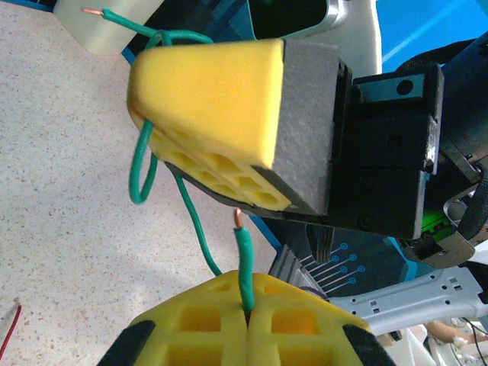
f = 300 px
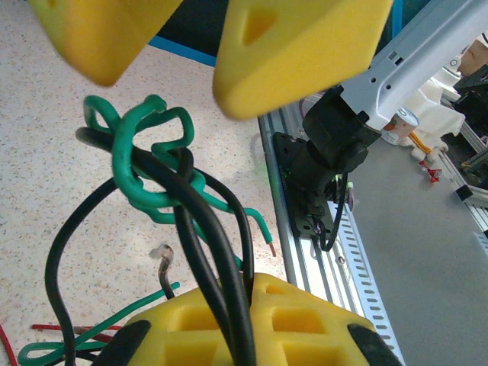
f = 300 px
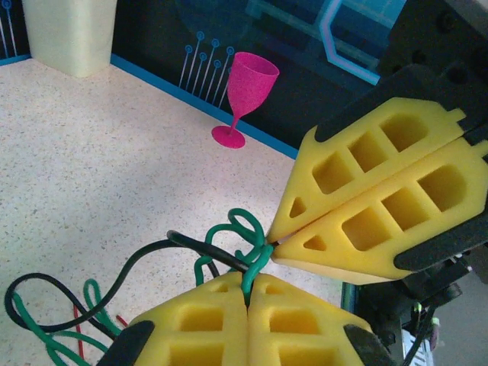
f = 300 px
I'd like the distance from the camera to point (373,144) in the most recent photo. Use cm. Close to 8.7 cm.
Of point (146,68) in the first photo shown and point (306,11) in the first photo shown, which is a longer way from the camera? Farther: point (306,11) in the first photo shown
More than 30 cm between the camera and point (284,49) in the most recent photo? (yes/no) yes
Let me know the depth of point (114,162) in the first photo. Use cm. The camera is 49.6 cm from point (114,162) in the first photo.
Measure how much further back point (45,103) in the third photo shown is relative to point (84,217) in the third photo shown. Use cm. 12.5 cm behind.
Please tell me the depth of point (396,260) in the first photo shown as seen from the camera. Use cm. Maybe 70.5 cm.
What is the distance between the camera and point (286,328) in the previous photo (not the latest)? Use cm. About 7.3 cm from the camera.
